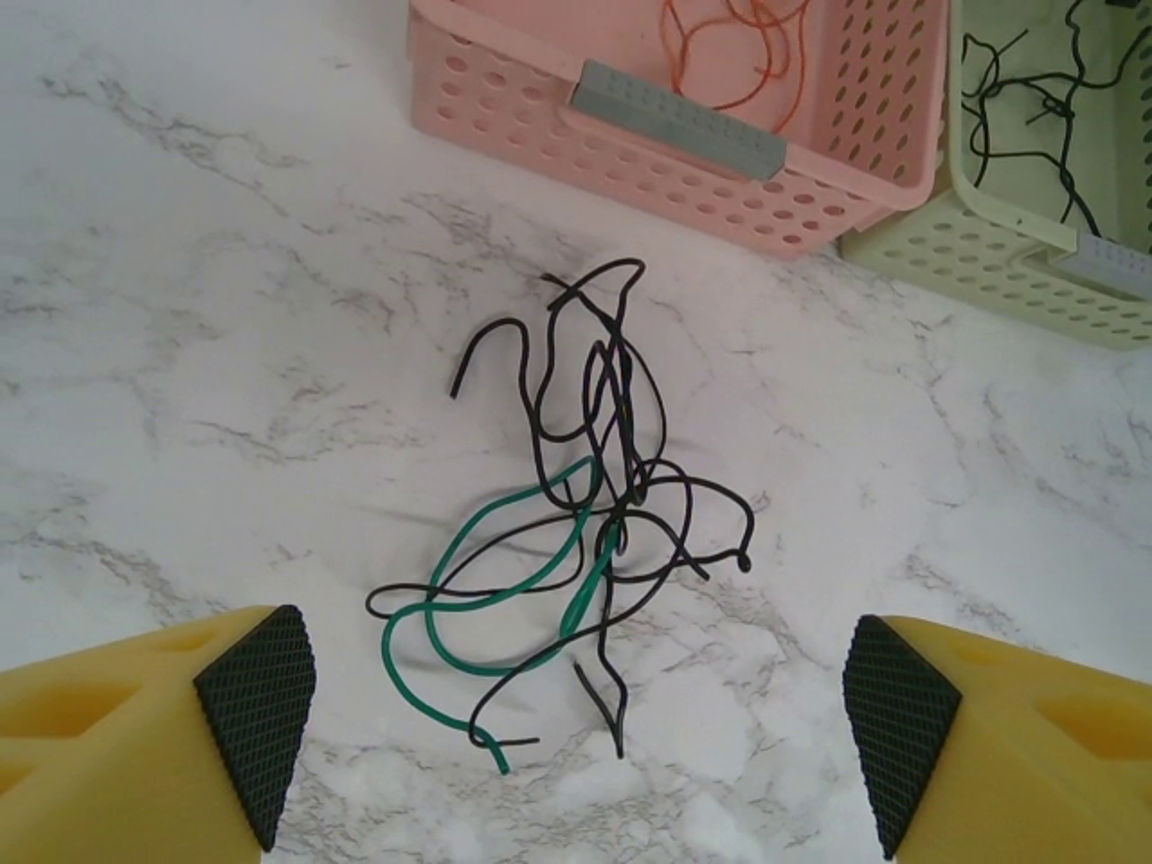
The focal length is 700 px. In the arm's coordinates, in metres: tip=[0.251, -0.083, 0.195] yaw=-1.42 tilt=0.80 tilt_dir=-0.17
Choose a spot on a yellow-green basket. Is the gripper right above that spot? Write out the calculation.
Yellow-green basket: pixel (1008, 278)
Spot straight below the gripper: (434, 616)
Gap right in the image ≈ 0.258 m
Gap up in the image ≈ 0.158 m
Image right, in the arm's axes = (cos(yaw), sin(yaw)) = (cos(-1.42), sin(-1.42)) = (0.150, -0.989)
Image up, in the arm's axes = (-sin(yaw), cos(yaw)) = (0.989, 0.150)
Move = gap right * image right + gap up * image up = 0.258 * (0.150, -0.989) + 0.158 * (0.989, 0.150) = (0.195, -0.231) m
Goal = tip + move = (0.251, -0.083) + (0.195, -0.231) = (0.446, -0.314) m
Distance to move = sqrt(0.195^2 + (-0.231)^2) = 0.302 m
Lined up (within 0.02 m)? 0.302 >= 0.02, so no
